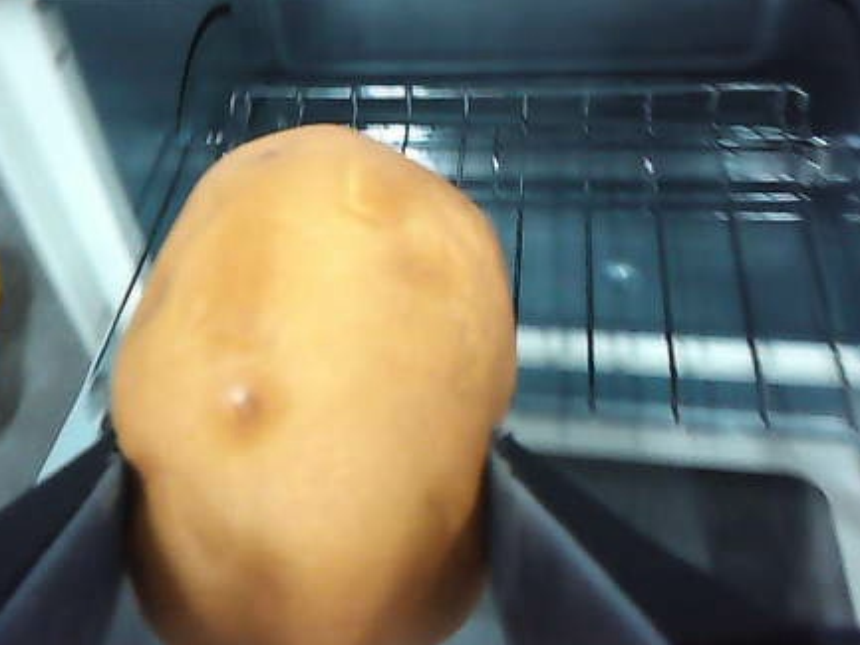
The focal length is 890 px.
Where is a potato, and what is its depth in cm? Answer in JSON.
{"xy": [312, 380], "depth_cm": 10.5}
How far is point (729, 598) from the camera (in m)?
0.087
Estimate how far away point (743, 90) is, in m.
0.410
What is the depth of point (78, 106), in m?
0.286
